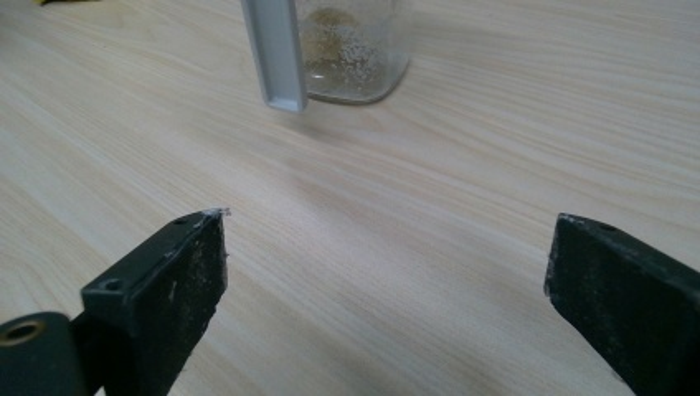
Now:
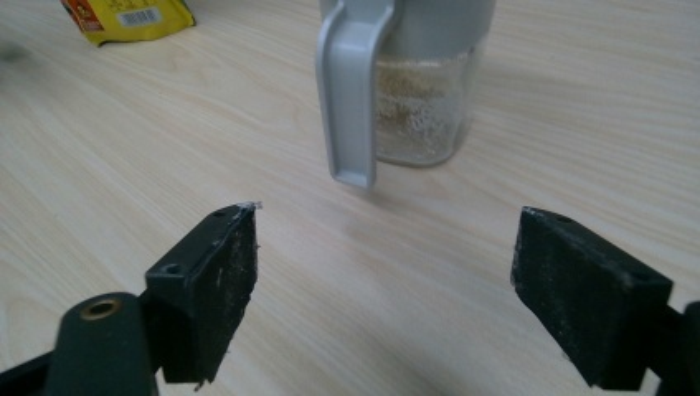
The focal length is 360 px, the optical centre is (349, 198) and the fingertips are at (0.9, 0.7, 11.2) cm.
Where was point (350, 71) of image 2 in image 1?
out of view
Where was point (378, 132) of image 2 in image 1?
[309, 68]
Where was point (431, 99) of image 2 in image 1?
[358, 26]
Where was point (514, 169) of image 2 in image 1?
[447, 105]
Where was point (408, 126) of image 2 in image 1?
[340, 59]
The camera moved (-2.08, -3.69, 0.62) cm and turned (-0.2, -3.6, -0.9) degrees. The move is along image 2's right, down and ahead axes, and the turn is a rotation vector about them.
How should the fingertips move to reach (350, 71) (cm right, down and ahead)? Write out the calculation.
Match in image 1: out of view, so can't triangulate
Depth ≈ 13.1 cm
Right of the camera = (x − centre x) × depth / focal length = (350 − 349) × 13.1 / 360 = 0.0 cm
Down from the camera = (y − centre y) × depth / focal length = (71 − 198) × 13.1 / 360 = -4.6 cm
From the fingertips = (right, down, depth) − fingertips = (0.0, -4.6, 13.1) − (0.9, 0.7, 11.2) = (-0.9, -5.3, 1.9) cm
Would closing now pinch that exact spot? no
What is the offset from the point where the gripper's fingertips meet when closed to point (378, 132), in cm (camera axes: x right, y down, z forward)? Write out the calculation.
Match in image 1: (309, 68)
Lens distortion: small
With the camera's turn undone = (309, 68) rotated by (0.2, 3.6, 0.9) degrees = (334, 67)
Disparity in y = 67 − 132 = -65 px
Pixels from centre = 67 − 198 = -131 px
Depth = (focal length × move down − pixels from centre × move ahead) / disparity = (360 × (-3.69) − (-131) × 0.62) / (-65) = (-1328.4 − (-81.22)) / (-65) = -1247.18 / (-65) = 19.2 cm
Right of the camera = (x − centre x) × depth / focal length = (378 − 349) × 19.2 / 360 = 1.5 cm
Down from the camera = (y − centre y) × depth / focal length = (132 − 198) × 19.2 / 360 = -3.5 cm
From the fingertips = (right, down, depth) − fingertips = (1.5, -3.5, 19.2) − (0.9, 0.7, 11.2) = (0.6, -4.2, 8.0) cm
Would closing now pinch that exact spot? no
